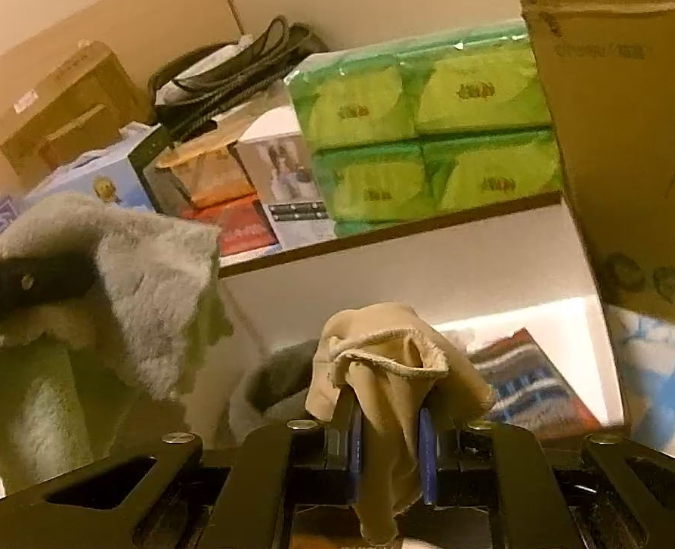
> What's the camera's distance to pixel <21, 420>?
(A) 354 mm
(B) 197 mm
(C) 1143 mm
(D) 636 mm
B
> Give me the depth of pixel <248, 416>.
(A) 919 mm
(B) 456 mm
B
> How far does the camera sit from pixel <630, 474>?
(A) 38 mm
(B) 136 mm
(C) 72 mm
C
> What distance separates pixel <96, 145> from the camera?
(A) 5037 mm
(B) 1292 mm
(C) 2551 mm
B
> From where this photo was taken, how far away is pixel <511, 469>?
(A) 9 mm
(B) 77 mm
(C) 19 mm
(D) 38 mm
B
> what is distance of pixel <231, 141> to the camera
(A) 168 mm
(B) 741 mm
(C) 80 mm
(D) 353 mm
B
